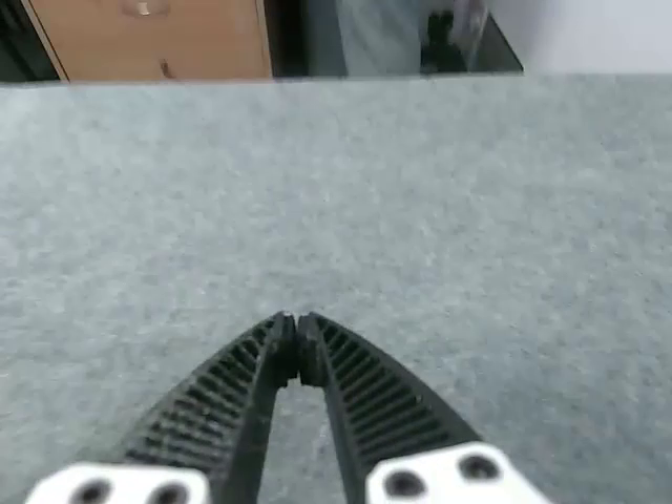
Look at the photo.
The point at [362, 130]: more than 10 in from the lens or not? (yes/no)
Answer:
Yes
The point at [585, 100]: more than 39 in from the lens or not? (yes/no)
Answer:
No
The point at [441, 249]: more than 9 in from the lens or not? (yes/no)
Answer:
Yes
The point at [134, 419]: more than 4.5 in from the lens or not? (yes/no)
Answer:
Yes
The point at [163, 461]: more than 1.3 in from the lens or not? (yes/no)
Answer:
Yes
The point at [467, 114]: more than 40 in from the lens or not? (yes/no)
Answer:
No
